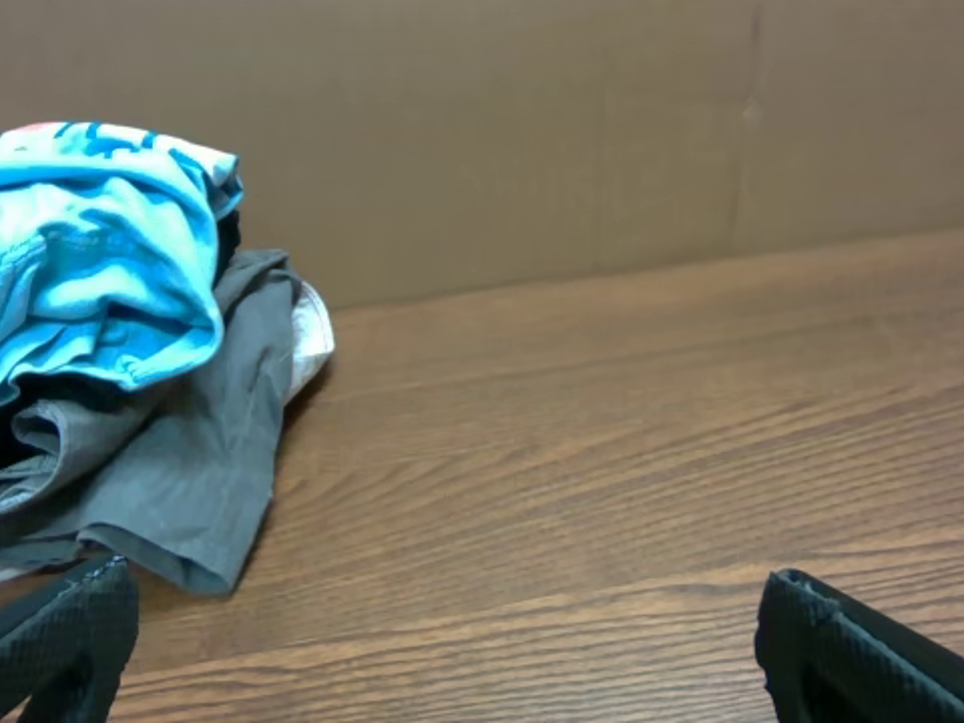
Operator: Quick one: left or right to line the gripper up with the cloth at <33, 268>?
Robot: left
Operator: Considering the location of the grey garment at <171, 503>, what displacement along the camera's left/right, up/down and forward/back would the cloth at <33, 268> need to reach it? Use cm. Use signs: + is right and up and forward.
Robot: (3.7, -10.5, 4.7)
